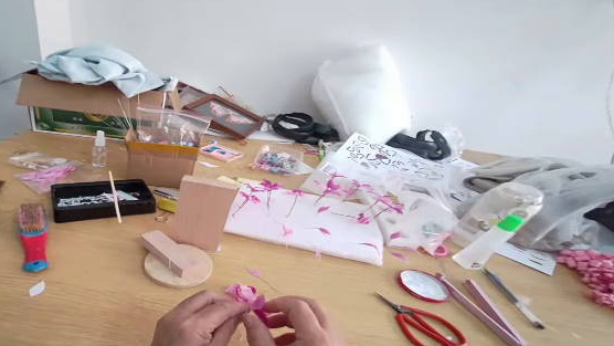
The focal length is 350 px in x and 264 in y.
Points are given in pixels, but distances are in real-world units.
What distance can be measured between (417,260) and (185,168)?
1.498ft

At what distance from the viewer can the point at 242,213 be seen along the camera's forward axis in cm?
61.2

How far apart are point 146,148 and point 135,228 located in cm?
20.1

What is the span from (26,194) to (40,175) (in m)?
0.077

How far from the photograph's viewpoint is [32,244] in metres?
0.386

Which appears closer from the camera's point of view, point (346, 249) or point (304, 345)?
point (304, 345)

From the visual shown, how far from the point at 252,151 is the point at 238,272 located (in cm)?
53.9

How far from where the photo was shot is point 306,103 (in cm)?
129.1

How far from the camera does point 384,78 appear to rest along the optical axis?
124.2cm

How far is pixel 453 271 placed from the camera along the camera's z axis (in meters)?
0.651

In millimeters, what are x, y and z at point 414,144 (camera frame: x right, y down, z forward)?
(315, -116, 1222)

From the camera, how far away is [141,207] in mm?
542

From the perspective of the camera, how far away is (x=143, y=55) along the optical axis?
3.935 ft

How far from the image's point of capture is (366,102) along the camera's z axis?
1197 millimetres

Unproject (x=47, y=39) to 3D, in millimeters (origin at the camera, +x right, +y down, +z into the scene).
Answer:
(-804, -561, 941)

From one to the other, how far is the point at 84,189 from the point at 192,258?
0.948 feet

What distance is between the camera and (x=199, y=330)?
250 millimetres

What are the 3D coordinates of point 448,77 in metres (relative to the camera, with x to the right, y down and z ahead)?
(0.426, -0.406, 1.298)

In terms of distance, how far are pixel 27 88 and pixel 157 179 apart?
419 mm
